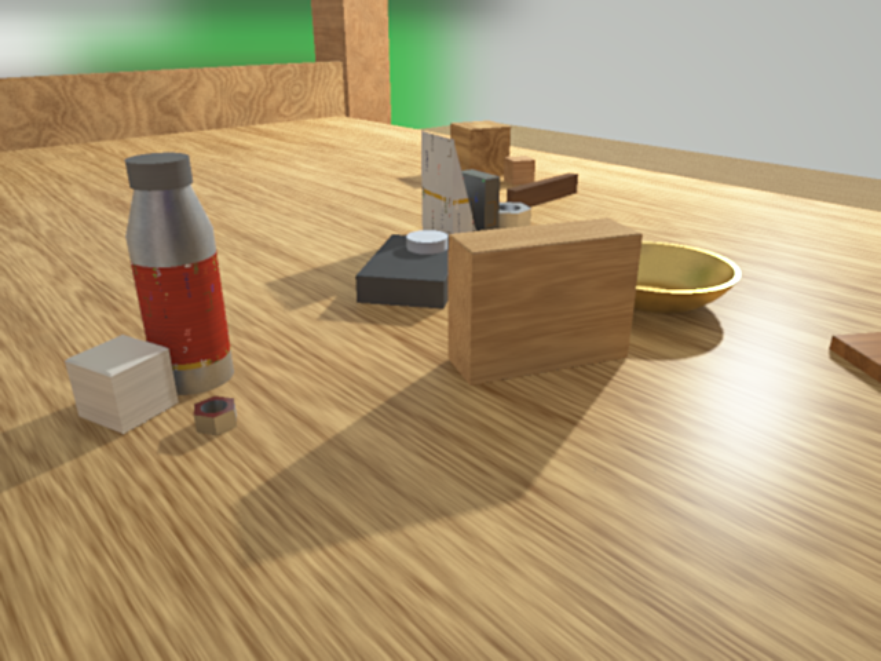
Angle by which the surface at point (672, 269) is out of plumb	47°
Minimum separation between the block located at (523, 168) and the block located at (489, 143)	2.4 centimeters
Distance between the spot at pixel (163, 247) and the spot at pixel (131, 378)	6.5 centimeters
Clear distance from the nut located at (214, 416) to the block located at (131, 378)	2.1 centimeters
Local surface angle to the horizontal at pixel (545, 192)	89°
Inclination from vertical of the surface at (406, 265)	90°
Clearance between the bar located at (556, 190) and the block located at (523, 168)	5.4 centimeters
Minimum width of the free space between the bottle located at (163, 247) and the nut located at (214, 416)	2.5 centimeters
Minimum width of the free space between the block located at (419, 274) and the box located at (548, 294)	7.3 centimeters
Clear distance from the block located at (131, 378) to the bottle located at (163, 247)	0.5 centimeters
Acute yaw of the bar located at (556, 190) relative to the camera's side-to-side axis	46°
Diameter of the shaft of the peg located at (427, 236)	3.2 centimeters
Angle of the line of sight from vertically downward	65°
